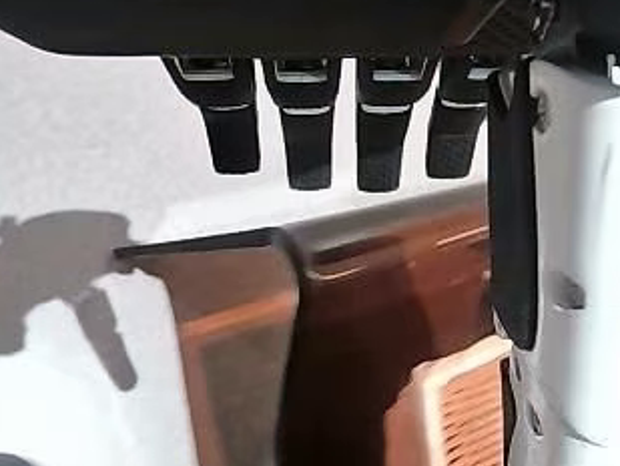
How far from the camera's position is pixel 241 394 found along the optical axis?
742mm

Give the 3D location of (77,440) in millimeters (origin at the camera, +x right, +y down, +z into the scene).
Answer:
(-235, 211, 682)

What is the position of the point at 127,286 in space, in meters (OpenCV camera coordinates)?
(-0.190, 0.056, 0.700)

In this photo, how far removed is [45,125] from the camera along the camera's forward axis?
665 millimetres

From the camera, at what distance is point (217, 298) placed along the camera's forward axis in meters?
0.723

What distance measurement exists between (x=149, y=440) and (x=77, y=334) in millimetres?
139

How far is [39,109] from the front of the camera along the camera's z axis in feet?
2.170

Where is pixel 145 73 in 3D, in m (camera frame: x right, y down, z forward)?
(-0.173, -0.170, 0.705)

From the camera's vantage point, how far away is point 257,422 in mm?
750

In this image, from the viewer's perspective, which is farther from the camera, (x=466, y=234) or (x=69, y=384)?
(x=69, y=384)

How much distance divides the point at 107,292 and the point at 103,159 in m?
0.137

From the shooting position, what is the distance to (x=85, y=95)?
680 millimetres

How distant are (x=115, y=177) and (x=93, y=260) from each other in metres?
0.088

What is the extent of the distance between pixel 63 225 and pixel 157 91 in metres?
0.172

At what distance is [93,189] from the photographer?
0.685m

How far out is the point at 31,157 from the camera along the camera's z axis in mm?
659

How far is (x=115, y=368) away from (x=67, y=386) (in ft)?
0.157

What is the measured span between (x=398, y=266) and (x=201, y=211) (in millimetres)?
420

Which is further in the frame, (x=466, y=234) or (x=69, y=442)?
(x=69, y=442)

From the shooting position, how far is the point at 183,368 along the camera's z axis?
718 mm
